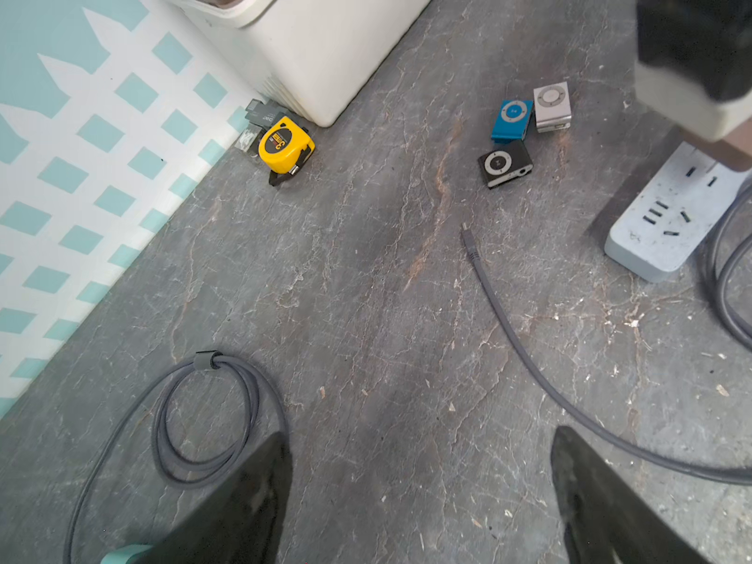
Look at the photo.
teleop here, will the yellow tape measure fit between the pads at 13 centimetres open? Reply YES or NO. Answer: YES
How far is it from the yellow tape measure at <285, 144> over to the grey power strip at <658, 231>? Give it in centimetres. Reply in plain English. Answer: Around 35.2 centimetres.
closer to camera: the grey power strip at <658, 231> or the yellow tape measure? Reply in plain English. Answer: Going with the grey power strip.
